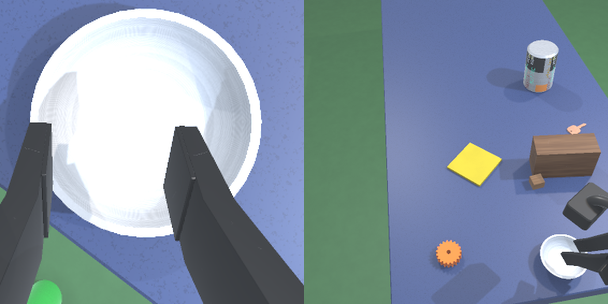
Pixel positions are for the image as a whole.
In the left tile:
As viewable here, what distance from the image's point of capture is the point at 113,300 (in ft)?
3.534

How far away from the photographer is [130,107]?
0.159 meters

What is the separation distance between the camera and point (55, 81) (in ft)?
0.473

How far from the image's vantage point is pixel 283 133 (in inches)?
6.48

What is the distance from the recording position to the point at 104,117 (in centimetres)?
15.9

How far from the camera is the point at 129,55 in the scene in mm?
155

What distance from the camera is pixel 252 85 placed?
0.141m

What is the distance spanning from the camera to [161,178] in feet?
0.525
